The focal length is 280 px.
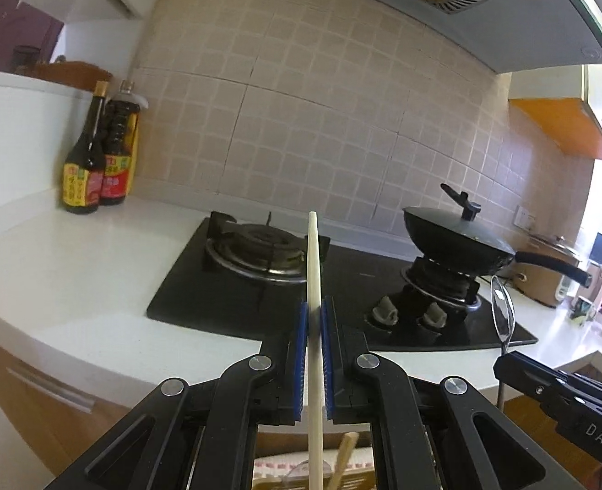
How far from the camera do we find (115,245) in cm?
38.9

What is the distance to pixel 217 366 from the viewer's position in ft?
0.776

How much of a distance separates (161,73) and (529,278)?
4.541 ft

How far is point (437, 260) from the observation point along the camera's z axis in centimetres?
54.7

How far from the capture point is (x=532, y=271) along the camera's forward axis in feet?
2.587

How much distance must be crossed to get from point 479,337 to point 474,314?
0.113 m

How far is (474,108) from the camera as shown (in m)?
0.740

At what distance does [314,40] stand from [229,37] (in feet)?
0.759

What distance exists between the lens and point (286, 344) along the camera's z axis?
93 mm

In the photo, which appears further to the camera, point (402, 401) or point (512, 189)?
point (512, 189)

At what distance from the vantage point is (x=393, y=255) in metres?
0.795

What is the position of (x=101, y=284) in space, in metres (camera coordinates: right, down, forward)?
(-0.248, 0.050, 0.283)

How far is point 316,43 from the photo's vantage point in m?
0.621

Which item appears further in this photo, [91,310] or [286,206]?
[286,206]

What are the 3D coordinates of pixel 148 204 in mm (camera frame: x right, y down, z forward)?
(-390, -101, 636)

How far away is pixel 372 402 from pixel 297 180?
713 mm

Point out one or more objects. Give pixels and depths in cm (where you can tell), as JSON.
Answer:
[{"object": "pale chopstick", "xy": [312, 268], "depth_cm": 14.0}, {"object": "white counter", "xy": [63, 265]}, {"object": "spoon", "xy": [502, 310]}]

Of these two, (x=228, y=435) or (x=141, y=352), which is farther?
(x=141, y=352)
